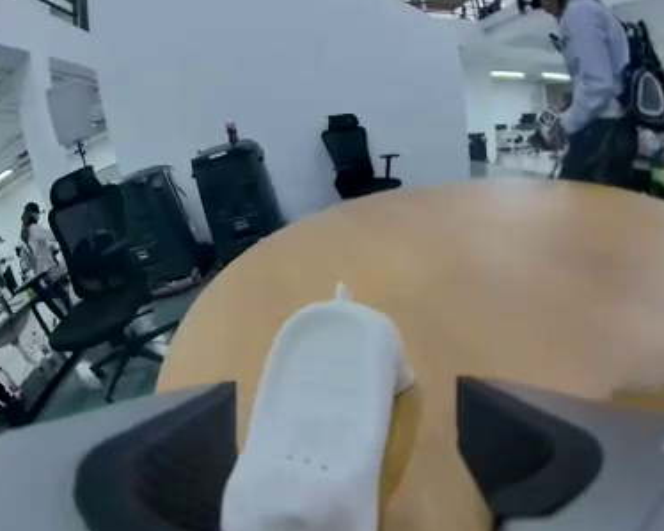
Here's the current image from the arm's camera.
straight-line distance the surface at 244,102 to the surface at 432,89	204 centimeters
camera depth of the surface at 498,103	393 centimeters
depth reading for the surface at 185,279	206 centimeters
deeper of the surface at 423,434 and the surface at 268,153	The surface at 268,153
